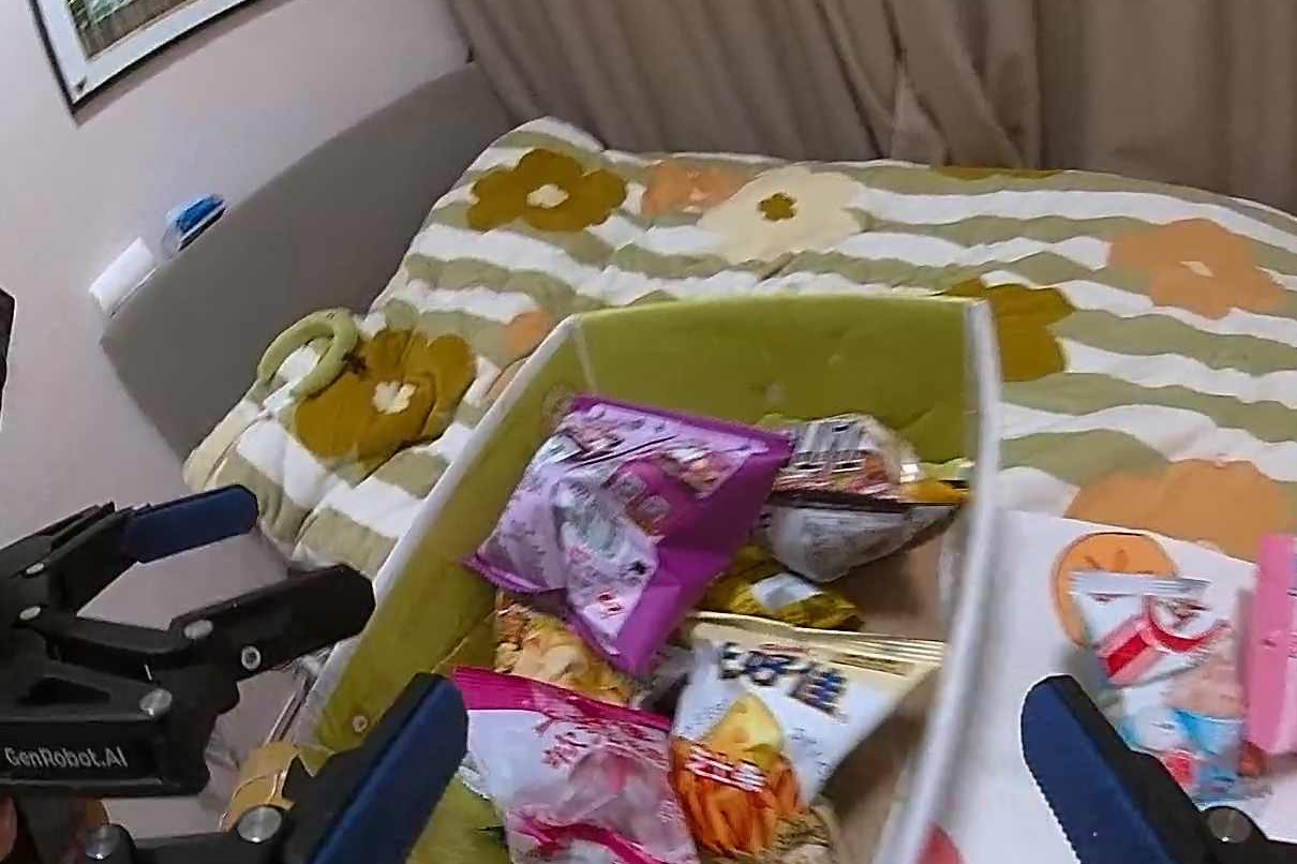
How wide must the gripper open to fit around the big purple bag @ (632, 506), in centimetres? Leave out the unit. 9.7
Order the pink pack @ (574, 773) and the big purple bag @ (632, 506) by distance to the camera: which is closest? pink pack
